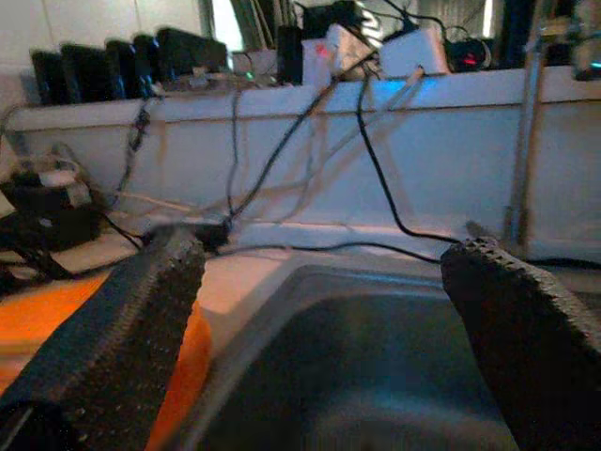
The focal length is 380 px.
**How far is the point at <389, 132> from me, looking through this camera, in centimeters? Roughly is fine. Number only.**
47

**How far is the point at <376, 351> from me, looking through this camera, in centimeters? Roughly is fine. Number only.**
45

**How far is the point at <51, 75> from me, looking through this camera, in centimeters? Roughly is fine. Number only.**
72

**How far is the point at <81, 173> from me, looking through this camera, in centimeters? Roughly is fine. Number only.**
68

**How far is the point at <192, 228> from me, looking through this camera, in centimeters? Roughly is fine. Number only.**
60

